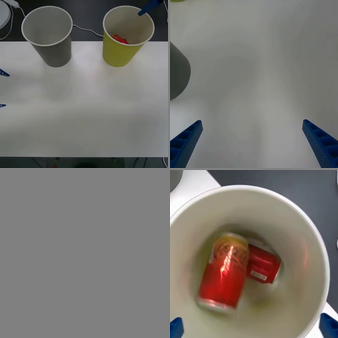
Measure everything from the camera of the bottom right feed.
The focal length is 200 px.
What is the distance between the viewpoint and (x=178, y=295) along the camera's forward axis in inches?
10.76

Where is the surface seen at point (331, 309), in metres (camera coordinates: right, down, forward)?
(0.176, 0.127, 0.457)

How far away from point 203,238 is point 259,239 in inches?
4.85

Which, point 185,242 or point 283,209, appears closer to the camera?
point 283,209

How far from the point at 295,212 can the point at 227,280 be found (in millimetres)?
144

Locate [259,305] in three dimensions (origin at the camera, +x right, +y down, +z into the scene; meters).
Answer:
(0.011, 0.104, 0.409)

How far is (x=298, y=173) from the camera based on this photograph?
0.496 m

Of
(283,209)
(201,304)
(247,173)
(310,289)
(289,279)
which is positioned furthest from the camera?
(247,173)

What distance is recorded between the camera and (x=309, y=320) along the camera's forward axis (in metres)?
0.240

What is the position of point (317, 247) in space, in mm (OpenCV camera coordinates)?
(75, -8, 241)

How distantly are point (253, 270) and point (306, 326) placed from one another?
183 millimetres

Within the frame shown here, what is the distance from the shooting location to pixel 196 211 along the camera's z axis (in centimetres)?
25.4

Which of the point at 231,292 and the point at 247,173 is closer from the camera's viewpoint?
the point at 231,292

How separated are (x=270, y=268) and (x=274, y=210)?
6.17 inches

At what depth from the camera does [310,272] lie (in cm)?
27.8

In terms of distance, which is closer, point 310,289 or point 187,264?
point 310,289

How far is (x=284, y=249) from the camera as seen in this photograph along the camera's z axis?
0.366 meters

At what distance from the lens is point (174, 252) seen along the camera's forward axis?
10.64 inches

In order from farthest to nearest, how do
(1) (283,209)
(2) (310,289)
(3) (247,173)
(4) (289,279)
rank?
1. (3) (247,173)
2. (4) (289,279)
3. (2) (310,289)
4. (1) (283,209)

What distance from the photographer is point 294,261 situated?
0.347m

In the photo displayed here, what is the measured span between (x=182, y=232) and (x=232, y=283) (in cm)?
10.5

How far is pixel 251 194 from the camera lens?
0.811 ft

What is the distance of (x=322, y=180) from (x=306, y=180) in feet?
0.132
